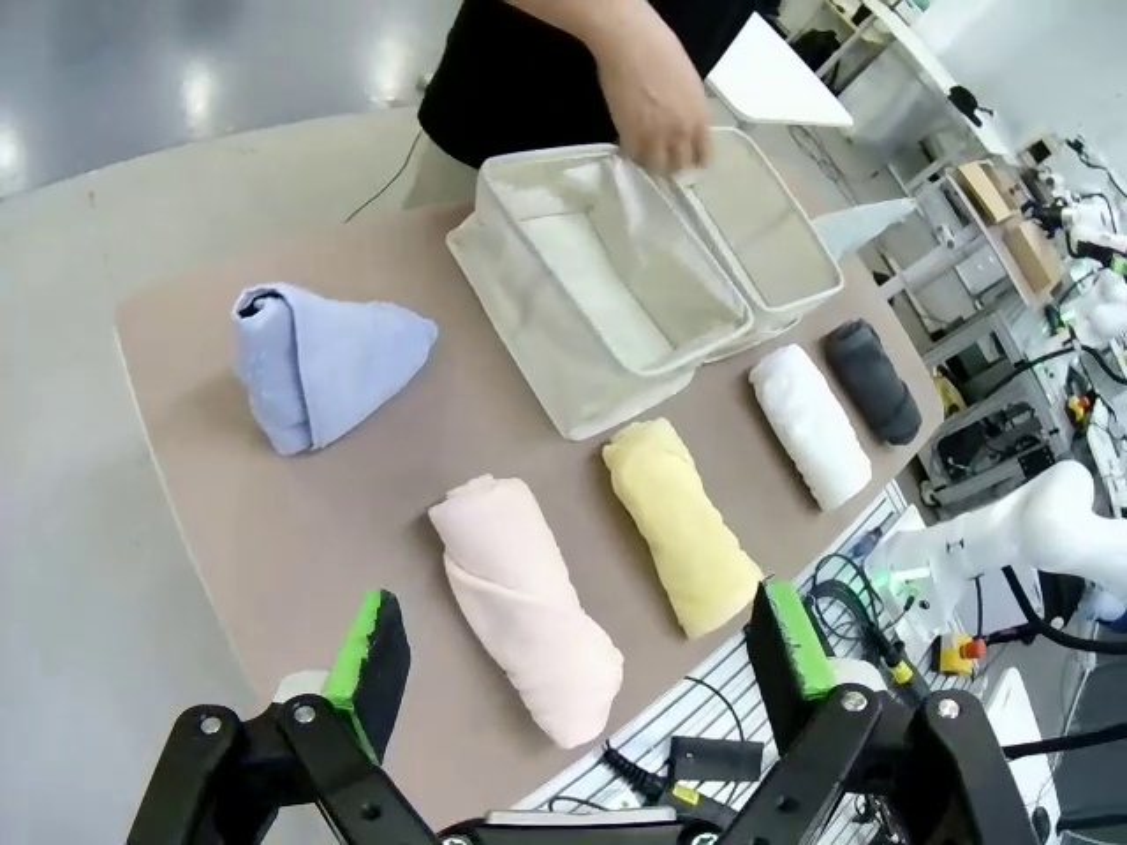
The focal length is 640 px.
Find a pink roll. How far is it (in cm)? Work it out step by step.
Pixel: (525, 604)
Opposite edges: (480, 638), (572, 587)
Size in the image = √((572 − 480)² + (638 − 587)²) = 105 px
Real size ≈ 9.3 cm
Depth = focal length × real size ÷ size in the image = 640 × 9.3 ÷ 105 = 56.7 cm
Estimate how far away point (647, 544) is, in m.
0.63
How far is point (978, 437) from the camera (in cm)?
235.8
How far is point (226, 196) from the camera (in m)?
1.53
